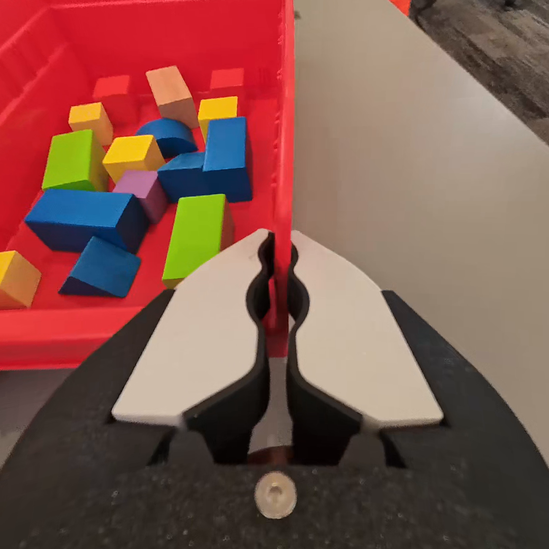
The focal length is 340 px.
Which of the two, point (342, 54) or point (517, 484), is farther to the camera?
point (342, 54)

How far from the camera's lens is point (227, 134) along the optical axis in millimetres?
237

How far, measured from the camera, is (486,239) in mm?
231

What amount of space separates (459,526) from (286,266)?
81 mm

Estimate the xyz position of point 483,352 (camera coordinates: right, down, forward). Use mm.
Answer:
(117, 43, 190)

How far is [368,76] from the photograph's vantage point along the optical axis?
0.35 m

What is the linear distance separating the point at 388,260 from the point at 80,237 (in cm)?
19.6

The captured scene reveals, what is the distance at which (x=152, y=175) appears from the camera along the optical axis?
22.7 centimetres

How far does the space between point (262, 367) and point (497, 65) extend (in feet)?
7.20

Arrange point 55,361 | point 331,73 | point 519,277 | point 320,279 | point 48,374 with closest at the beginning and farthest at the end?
point 320,279 < point 55,361 < point 48,374 < point 519,277 < point 331,73

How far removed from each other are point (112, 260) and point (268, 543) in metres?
0.19

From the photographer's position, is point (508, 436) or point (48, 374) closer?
point (508, 436)

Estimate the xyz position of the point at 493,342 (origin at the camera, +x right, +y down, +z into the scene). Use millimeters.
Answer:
(124, 38, 193)

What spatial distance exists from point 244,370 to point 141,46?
0.33 meters

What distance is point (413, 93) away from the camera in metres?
0.33

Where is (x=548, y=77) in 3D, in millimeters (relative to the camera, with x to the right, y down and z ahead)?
(1313, -950, 1562)

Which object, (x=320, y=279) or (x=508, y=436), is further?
(x=320, y=279)

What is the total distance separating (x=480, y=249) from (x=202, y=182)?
19.4cm

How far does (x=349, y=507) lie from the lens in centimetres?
4.9

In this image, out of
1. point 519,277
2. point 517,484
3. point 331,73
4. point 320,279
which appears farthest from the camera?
point 331,73

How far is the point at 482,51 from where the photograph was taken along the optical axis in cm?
170.4

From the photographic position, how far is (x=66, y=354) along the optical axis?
14.8cm

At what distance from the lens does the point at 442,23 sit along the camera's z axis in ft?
6.21
